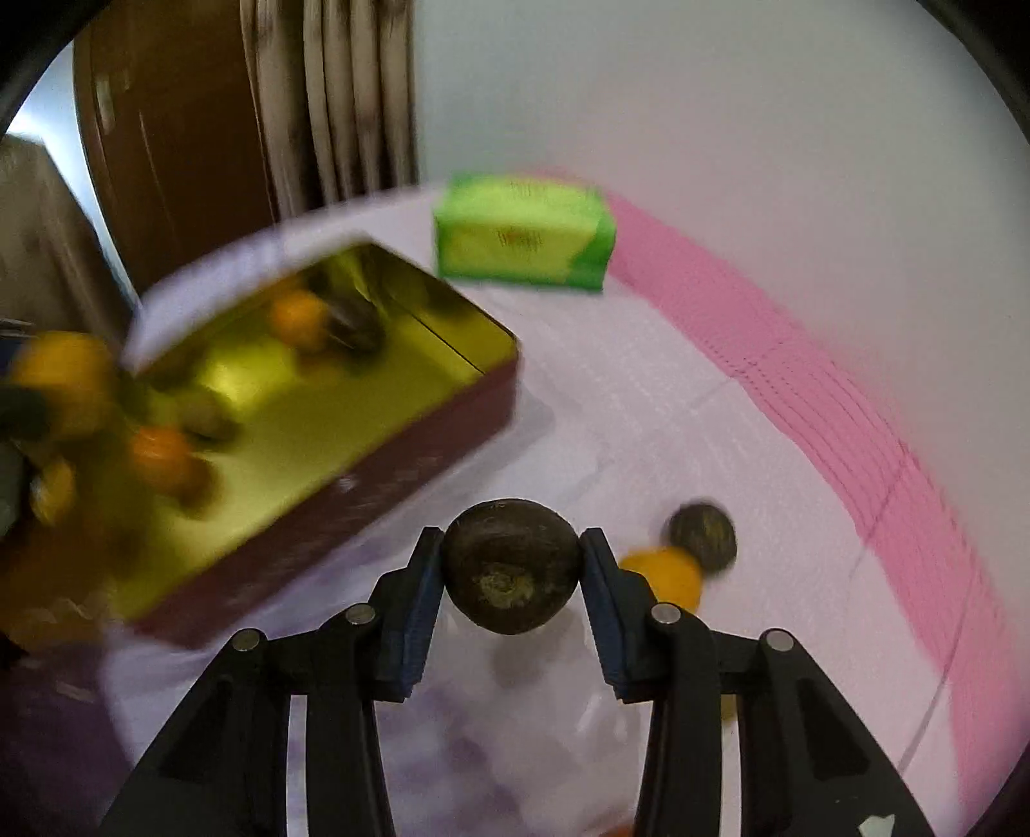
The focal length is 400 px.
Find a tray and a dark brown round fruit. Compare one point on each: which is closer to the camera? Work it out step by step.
Tray: at (399, 451), depth ≈ 15.5 cm
Dark brown round fruit: at (510, 566), depth ≈ 10.2 cm
Compare the depths: 10.2 < 15.5
Closer to the camera: dark brown round fruit
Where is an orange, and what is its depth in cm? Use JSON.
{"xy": [666, 576], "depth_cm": 13.9}
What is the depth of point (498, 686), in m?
0.137
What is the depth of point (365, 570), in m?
0.161
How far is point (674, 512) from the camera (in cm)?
18.6
